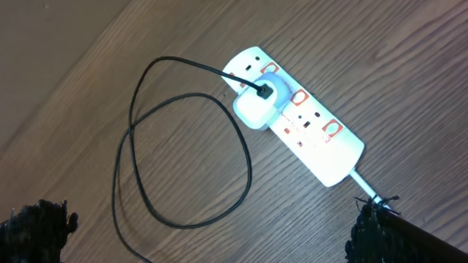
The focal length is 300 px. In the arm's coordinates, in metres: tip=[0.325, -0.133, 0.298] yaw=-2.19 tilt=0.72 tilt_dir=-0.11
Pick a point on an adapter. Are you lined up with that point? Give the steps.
Adapter: pixel (253, 109)
Going straight down, the gripper lands at: (311, 179)
Gap right in the picture ≈ -0.056 m
Gap up in the picture ≈ 0.083 m
Picture right, in the arm's axes = (cos(yaw), sin(yaw)) = (cos(-2.19), sin(-2.19)) = (-0.580, -0.814)
Picture up, in the arm's axes = (-sin(yaw), cos(yaw)) = (0.814, -0.580)
Move = gap right × picture right + gap up × picture up = -0.056 × (-0.580, -0.814) + 0.083 × (0.814, -0.580) = (0.100, -0.003) m
Target = tip + move = (0.325, -0.133) + (0.100, -0.003) = (0.425, -0.136) m
Length of the move = √(0.100² + (-0.003)²) = 0.100 m
Lined up (within 0.02 m)? 0.100 ≥ 0.02, so no
